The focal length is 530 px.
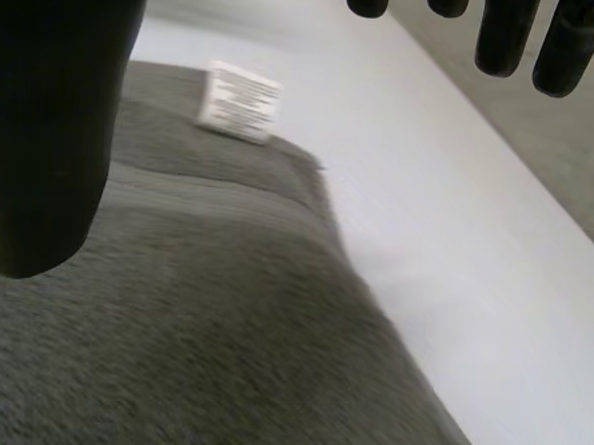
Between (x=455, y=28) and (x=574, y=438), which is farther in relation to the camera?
(x=455, y=28)

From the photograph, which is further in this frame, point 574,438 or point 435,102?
point 435,102

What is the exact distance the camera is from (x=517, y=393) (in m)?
0.36

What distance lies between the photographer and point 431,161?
1.769ft

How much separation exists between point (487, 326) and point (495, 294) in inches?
1.64

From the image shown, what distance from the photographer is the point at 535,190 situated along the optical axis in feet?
2.00

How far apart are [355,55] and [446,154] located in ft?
0.56

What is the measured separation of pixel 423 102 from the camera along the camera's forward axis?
63.3cm

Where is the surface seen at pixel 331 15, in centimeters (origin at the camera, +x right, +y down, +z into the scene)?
(4.6, -27.1, 67.6)

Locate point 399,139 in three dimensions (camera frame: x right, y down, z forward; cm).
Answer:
(10.7, -8.6, 53.6)

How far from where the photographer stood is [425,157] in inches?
21.25

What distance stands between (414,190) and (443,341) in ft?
0.55

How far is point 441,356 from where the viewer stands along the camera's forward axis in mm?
347

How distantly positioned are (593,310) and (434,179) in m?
0.20

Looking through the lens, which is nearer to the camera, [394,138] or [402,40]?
[394,138]

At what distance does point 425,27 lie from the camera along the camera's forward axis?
764 mm

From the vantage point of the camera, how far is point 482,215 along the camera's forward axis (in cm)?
50.6
